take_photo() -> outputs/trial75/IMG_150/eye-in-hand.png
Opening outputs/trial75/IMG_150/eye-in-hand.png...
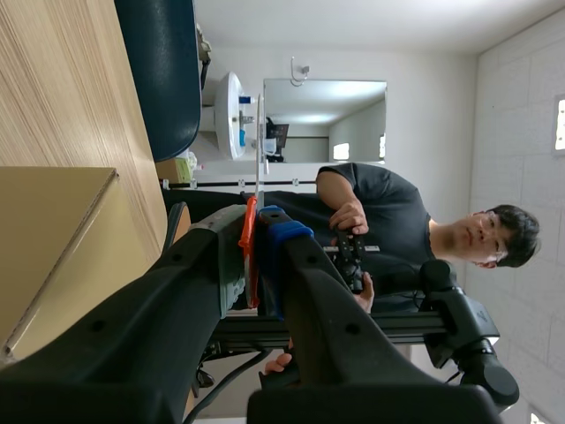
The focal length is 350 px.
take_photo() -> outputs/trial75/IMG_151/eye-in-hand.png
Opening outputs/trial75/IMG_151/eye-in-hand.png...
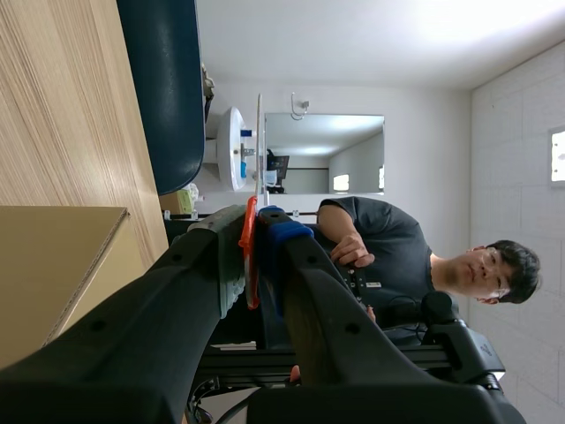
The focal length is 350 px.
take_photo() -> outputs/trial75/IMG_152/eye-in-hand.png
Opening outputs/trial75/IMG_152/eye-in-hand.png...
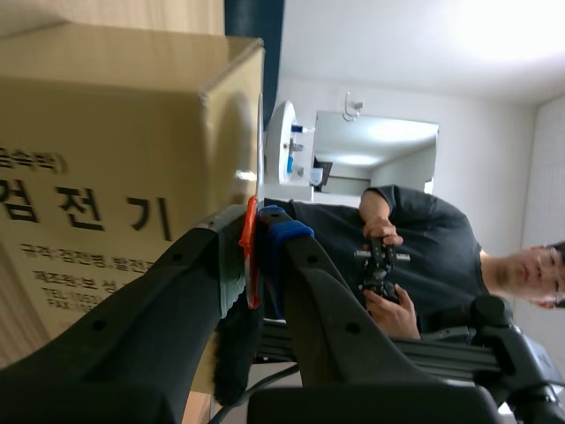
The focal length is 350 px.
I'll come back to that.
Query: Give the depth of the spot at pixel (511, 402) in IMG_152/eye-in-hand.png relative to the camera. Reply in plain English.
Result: Estimated at 0.75 meters.
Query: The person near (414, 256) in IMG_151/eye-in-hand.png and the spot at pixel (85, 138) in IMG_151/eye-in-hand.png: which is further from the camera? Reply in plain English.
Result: The person near (414, 256) in IMG_151/eye-in-hand.png sits farther back.
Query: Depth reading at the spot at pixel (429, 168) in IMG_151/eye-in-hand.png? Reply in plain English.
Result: The spot at pixel (429, 168) in IMG_151/eye-in-hand.png sits about 2.74 meters away.
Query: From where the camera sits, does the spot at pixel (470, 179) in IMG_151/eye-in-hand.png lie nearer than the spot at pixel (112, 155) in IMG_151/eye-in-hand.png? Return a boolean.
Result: false
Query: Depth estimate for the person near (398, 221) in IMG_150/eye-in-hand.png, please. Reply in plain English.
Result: The person near (398, 221) in IMG_150/eye-in-hand.png sits about 1.05 meters away.
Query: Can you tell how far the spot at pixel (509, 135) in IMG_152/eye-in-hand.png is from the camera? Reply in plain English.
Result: Close to 2.58 meters.
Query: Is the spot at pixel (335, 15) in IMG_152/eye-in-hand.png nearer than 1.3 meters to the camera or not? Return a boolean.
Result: false
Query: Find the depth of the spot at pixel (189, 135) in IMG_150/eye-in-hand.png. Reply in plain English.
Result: I'd estimate 0.59 meters.
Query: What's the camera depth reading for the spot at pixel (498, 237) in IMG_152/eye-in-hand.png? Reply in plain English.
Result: Roughly 2.60 meters from the viewpoint.
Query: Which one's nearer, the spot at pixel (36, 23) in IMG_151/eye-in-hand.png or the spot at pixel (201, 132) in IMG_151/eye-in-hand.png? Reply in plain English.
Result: That would be the spot at pixel (36, 23) in IMG_151/eye-in-hand.png.
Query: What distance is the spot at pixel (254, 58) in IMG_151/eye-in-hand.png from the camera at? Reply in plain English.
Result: The spot at pixel (254, 58) in IMG_151/eye-in-hand.png sits about 2.27 meters away.
